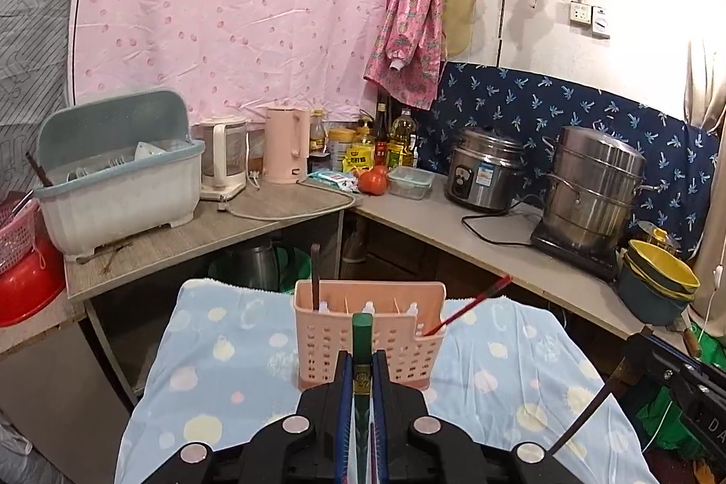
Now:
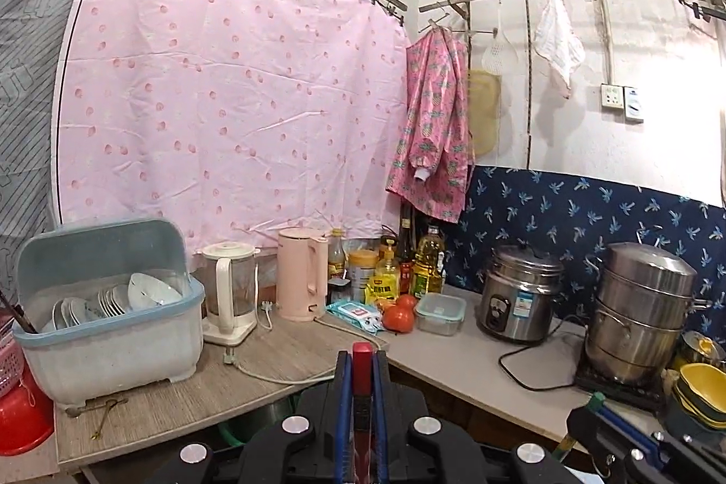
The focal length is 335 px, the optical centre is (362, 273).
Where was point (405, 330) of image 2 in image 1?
[378, 192]
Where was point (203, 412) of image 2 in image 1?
[200, 241]
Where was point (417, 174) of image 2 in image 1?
[392, 64]
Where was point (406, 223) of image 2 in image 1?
[382, 107]
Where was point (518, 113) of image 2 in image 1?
[491, 20]
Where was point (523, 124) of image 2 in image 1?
[495, 29]
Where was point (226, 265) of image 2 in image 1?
[222, 129]
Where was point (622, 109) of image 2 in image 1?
[589, 24]
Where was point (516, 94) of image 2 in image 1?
[490, 3]
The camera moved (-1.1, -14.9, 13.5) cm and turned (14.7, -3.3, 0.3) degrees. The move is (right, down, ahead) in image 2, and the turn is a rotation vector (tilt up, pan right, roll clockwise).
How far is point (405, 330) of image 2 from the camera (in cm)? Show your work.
Match in image 1: (378, 192)
Lens distortion: small
Without the rotation = (378, 192) rotated by (-14.7, 3.3, -0.3) degrees = (397, 279)
Shift in y = 279 - 330 = -51 px
Pixels from centre = 279 - 273 = 6 px
Depth = (focal length * move down - pixels from centre * move ahead) / shift = (335 * (-14.9) - 6 * 13.5) / (-51) = (-4991.5 - 81) / (-51) = -5072.5 / (-51) = 99.5 cm
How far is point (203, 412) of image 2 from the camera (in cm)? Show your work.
Match in image 1: (200, 241)
Lens distortion: too large to triangulate
Estimated depth ~ 52.9 cm
